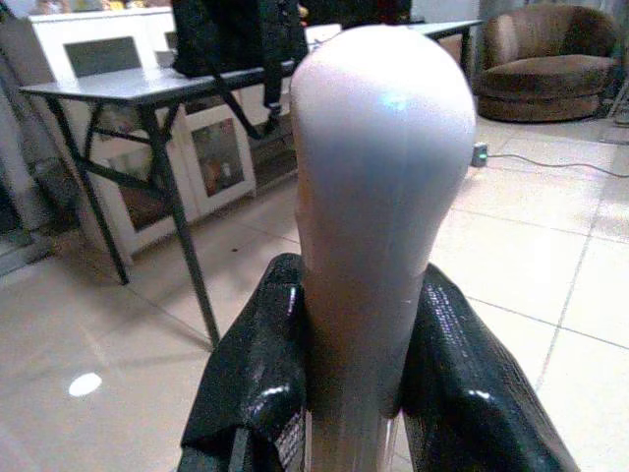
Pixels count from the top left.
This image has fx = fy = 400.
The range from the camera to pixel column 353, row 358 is 6.6 centimetres.
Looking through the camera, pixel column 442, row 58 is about 6.5 centimetres away.
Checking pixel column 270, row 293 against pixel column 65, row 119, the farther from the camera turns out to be pixel column 65, row 119.
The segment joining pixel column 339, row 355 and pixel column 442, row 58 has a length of 5.1 centimetres.
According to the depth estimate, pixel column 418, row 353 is 6.5 centimetres from the camera.
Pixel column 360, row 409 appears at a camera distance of 7.3 centimetres.
